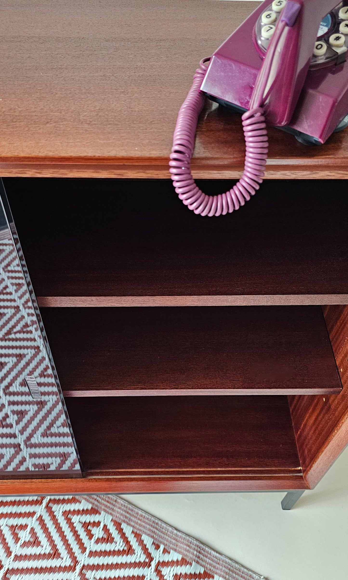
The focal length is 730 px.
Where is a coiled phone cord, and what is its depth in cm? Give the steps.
Location: (188, 147)
Edge pixels: (199, 62), (225, 213)
Size in pixels = √((225 − 199)² + (213 − 62)²) = 153 px
True size ≈ 15.2 cm
Depth = focal length × true size / size in pixels = 730 × 15.2 / 153 = 72.5 cm
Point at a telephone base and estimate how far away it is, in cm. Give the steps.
Location: (286, 129)
Edge pixels: (205, 94), (322, 144)
Size in pixels = √((322 − 205)² + (144 − 94)²) = 127 px
True size ≈ 12.8 cm
Depth = focal length × true size / size in pixels = 730 × 12.8 / 127 = 73.6 cm
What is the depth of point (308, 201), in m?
0.986
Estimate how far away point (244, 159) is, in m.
0.720
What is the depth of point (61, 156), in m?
0.705
